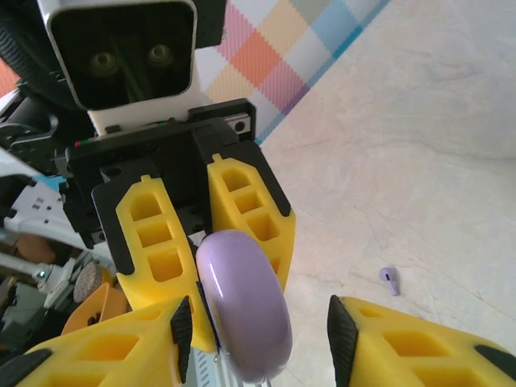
how far sideways is the case located at <247, 310> from the tool tip
Answer in a sentence.
In the left-right direction, the case located at <247, 310> is displaced from the claw by 0.3 centimeters left.

Up-down offset from the TCP line to the case located at <247, 310>, per the wrist camera? Answer in a sentence.
In the wrist view, the vertical jog that puts the tool tip in line with the case located at <247, 310> is 0.7 centimeters up.

